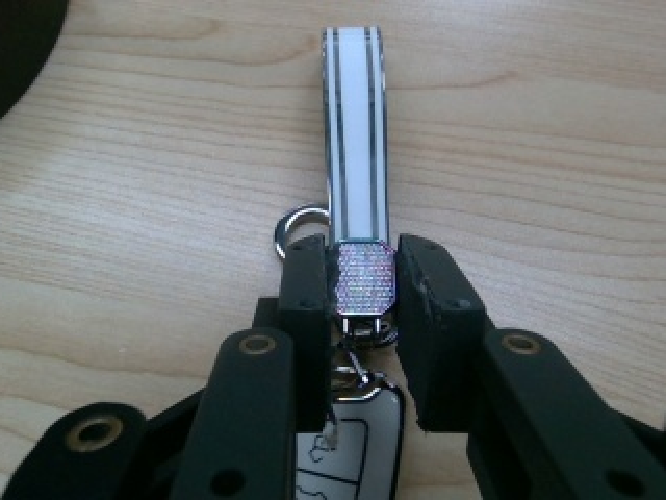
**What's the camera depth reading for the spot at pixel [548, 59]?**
Approximately 151 millimetres.

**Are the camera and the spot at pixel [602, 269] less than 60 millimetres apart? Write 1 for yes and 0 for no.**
0

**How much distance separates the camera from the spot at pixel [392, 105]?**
Approximately 145 millimetres.

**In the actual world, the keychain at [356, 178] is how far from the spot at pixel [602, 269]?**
Approximately 83 millimetres.

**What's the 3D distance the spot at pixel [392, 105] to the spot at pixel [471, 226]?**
Approximately 46 millimetres.

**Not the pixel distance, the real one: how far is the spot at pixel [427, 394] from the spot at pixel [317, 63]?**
Approximately 114 millimetres.

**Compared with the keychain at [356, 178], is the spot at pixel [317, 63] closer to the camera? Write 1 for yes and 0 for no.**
0

